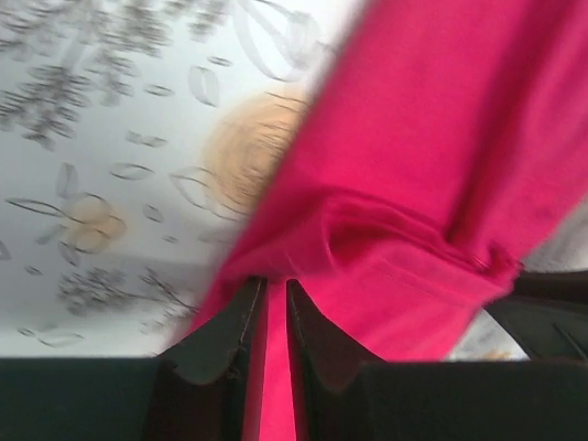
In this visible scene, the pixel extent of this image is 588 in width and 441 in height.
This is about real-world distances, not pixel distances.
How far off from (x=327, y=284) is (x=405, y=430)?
0.131 meters

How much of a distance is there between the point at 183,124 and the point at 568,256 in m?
0.358

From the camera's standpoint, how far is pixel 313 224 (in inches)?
5.44

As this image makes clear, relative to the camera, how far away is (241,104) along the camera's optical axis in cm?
11.1

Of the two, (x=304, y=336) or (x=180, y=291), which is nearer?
(x=304, y=336)

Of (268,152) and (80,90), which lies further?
(268,152)

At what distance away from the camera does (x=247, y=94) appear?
0.110m

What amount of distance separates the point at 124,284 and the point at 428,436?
0.111 metres

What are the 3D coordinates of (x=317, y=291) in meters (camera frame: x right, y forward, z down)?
(0.009, 0.161, 0.027)

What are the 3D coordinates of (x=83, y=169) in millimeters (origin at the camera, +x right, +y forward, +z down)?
(-49, 98, -12)

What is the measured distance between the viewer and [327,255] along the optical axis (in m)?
0.146

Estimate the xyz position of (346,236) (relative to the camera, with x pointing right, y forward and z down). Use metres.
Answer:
(0.018, 0.152, 0.006)

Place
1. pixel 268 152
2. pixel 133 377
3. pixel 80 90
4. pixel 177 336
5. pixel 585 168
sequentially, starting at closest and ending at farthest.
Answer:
pixel 133 377 → pixel 80 90 → pixel 268 152 → pixel 177 336 → pixel 585 168

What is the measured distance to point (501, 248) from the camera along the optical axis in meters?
0.208

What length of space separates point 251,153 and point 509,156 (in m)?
0.101

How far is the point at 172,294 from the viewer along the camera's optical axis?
0.448 ft

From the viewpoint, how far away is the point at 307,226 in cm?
13.8

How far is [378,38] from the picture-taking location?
4.71 inches

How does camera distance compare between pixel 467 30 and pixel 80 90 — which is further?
pixel 467 30

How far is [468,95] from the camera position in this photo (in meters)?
0.147

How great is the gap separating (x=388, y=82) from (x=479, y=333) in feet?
0.913

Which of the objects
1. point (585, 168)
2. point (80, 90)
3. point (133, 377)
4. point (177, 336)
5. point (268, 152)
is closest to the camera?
point (133, 377)

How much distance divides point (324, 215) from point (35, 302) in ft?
0.282
